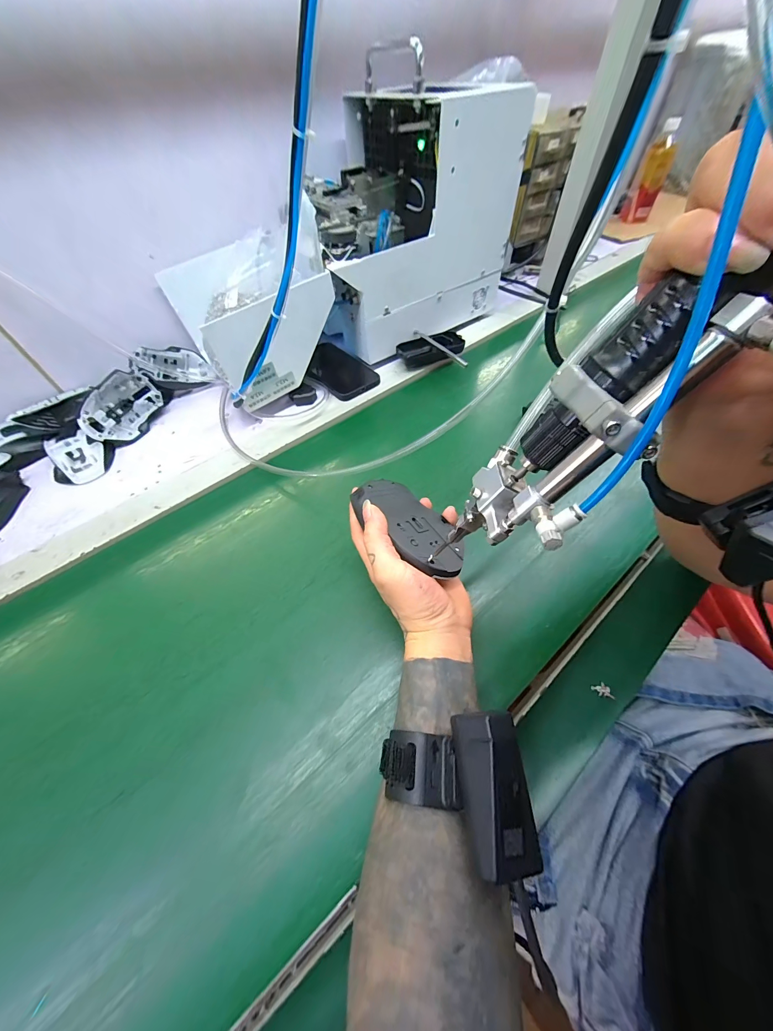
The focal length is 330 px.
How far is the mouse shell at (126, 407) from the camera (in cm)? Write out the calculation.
Edge pixels: (90, 438), (149, 379)
Physical span ≈ 12.2 cm
Apparent span = √((149 − 90)² + (438 − 379)²) = 83 px
Distance from the camera = focal length × physical span / apparent span = 330 × 12.2 / 83 = 48.5 cm
